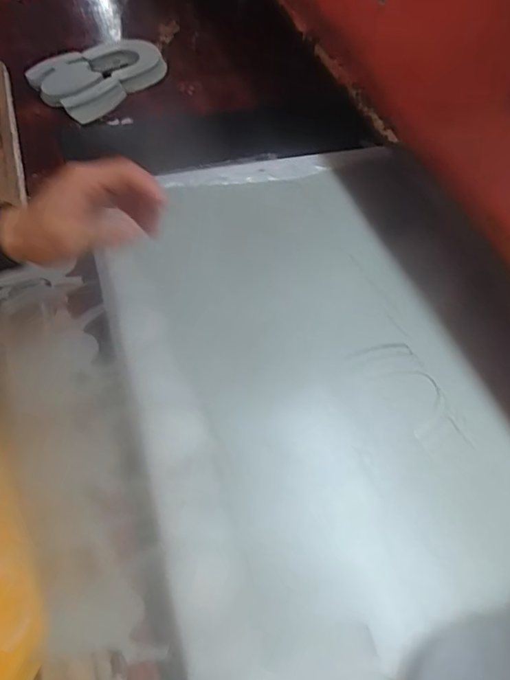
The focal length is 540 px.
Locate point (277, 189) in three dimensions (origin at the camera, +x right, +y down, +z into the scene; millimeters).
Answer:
(25, -165, 590)

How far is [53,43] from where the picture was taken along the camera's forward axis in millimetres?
785

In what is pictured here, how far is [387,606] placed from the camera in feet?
1.16

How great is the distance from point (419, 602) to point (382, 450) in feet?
0.36

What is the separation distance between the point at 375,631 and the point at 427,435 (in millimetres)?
153

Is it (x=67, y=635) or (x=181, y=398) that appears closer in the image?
(x=67, y=635)

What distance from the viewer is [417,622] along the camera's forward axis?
1.138ft

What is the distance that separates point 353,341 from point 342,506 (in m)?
0.15

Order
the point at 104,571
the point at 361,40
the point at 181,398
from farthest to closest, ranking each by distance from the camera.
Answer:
1. the point at 361,40
2. the point at 181,398
3. the point at 104,571

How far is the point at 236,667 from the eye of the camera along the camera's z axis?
0.33 meters

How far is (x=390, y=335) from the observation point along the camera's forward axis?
1.592 feet

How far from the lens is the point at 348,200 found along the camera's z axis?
0.59 metres

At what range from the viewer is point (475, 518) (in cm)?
39.0

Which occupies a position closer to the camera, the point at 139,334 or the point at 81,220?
the point at 81,220

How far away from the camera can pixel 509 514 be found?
39.1cm

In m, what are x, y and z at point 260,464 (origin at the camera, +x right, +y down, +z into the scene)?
(0.004, 0.096, 0.414)

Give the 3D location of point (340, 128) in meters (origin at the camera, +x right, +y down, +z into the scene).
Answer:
(0.114, -0.282, 0.716)

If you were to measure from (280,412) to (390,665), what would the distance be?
194mm

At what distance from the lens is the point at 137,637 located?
13.61 inches

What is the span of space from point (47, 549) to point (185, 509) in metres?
0.10

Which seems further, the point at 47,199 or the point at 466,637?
the point at 47,199

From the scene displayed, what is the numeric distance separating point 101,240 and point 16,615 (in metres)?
0.24

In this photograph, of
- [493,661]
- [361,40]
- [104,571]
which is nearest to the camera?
[493,661]
